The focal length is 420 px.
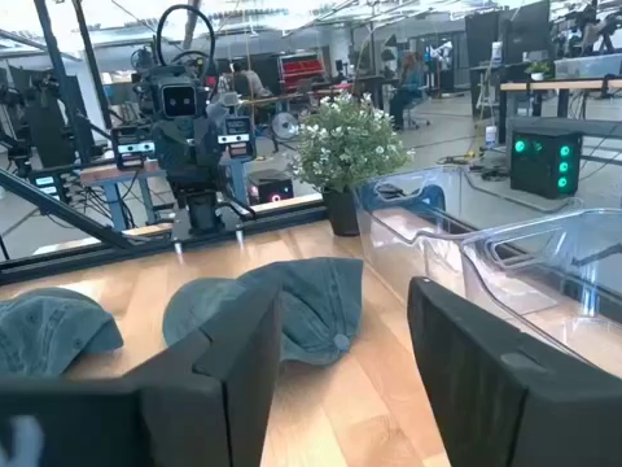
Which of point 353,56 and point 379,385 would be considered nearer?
point 379,385

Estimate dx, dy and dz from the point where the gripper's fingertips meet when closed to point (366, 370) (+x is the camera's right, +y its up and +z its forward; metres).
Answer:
(0.040, -0.104, 0.268)

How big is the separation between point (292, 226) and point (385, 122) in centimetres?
25.4

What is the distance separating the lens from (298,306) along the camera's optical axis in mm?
397

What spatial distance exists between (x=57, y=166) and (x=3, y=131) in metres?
0.361

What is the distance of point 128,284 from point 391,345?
0.405 meters

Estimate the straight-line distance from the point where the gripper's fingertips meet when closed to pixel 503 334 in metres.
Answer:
0.042

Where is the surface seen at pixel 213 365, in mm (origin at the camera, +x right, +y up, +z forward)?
(-15, -20, 63)

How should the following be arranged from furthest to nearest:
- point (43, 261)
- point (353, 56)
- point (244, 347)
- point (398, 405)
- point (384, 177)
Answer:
point (353, 56) → point (43, 261) → point (384, 177) → point (398, 405) → point (244, 347)

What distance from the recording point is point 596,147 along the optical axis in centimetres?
304.7

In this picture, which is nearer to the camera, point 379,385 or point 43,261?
point 379,385

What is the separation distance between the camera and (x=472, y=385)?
7.5 cm

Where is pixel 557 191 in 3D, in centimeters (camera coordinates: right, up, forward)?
(178.2, 30.4, 305.7)

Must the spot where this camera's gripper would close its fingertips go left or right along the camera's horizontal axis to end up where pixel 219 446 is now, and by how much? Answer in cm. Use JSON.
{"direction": "left", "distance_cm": 2.1}

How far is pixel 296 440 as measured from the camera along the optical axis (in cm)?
31.2

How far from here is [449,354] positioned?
8.4 centimetres

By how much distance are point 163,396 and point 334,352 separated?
14.48 inches

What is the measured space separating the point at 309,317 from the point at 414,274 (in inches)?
4.99

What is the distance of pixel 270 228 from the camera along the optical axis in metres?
0.765

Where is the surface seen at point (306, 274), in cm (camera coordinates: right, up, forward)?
(-0.5, -3.9, 40.7)

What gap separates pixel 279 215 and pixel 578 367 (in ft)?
2.415

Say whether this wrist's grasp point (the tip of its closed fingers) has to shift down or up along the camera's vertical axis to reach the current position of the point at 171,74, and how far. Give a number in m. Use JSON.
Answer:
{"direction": "up", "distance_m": 0.238}

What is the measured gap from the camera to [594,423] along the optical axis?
0.049m

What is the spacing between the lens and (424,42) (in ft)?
14.307

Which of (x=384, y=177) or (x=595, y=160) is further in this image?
(x=595, y=160)

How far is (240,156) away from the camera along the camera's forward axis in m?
0.610

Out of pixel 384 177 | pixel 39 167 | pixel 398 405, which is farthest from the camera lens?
pixel 39 167
